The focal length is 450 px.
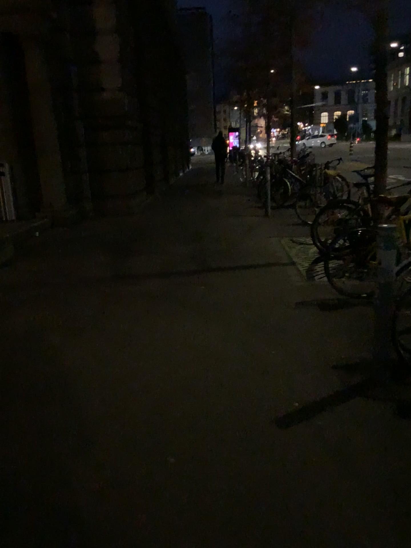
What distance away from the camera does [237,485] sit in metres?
1.94

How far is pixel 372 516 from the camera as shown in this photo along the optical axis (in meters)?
1.78

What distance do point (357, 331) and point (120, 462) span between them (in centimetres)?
214

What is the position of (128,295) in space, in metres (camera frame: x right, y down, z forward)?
(-0.73, 0.26, 4.34)

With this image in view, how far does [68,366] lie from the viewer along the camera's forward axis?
3027mm

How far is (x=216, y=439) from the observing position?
2.26m

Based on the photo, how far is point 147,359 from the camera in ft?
10.1

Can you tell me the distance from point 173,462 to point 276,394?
31.8 inches

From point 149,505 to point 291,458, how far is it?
0.68 m

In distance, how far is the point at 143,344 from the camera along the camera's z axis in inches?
130

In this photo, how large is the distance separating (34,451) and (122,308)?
191 cm

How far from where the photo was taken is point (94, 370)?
2.96m

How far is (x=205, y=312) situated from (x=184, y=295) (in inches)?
18.9

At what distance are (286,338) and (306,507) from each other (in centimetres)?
164

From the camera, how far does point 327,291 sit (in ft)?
14.5

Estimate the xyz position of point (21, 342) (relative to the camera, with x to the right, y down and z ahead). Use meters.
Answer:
(-1.37, 0.56, 3.40)

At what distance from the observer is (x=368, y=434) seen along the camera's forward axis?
7.40ft

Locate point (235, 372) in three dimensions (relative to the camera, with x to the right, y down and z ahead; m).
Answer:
(0.20, 0.67, 2.90)
